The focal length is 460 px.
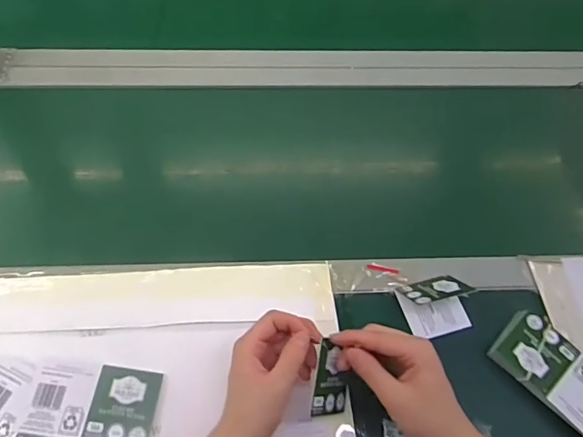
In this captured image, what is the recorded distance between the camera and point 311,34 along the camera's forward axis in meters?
1.099

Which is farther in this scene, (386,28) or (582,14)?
(582,14)

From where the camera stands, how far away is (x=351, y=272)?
22.52 inches

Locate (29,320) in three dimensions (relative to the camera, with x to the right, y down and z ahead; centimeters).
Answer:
(-28.8, 11.1, 50.5)

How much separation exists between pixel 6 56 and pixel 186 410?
0.614m

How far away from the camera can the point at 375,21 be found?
1076 millimetres

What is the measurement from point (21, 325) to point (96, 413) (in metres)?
0.132

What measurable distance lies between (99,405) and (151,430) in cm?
5.7

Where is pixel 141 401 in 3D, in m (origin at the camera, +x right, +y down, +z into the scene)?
(-0.152, 0.183, 0.475)

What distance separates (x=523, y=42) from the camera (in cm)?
138.8

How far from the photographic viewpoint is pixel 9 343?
1.602 ft

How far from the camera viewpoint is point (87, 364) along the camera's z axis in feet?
1.585

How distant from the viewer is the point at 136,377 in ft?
1.592

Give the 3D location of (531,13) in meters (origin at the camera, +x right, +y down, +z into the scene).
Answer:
(0.689, -0.594, 1.316)

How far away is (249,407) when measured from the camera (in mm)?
438

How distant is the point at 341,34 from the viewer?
3.591ft

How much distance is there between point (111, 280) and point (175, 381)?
0.141m

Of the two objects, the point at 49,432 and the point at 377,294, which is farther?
the point at 377,294

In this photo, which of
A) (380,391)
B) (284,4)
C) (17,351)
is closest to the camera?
(380,391)

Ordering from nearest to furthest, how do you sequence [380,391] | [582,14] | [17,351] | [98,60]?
[380,391] → [17,351] → [98,60] → [582,14]

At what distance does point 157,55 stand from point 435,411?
675 millimetres

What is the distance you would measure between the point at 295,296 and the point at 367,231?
54.4cm

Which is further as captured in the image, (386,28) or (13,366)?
(386,28)
